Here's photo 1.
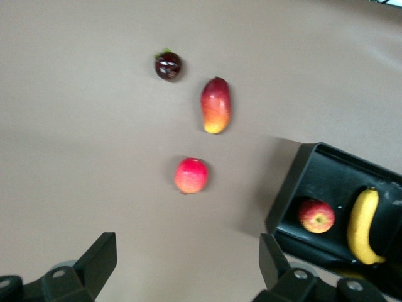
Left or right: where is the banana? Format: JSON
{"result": "right"}
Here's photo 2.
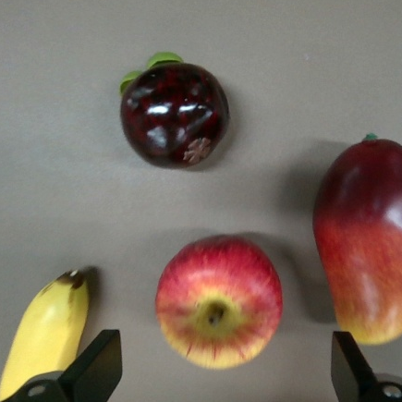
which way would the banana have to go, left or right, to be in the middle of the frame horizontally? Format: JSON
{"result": "right"}
